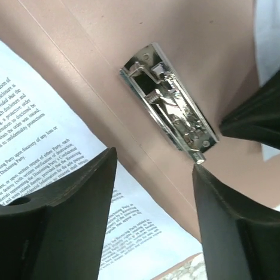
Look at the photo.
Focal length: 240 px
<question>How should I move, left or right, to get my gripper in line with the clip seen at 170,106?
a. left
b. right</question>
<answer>b</answer>
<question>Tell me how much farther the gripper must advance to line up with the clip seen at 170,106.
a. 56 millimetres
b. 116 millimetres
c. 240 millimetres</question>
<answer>a</answer>
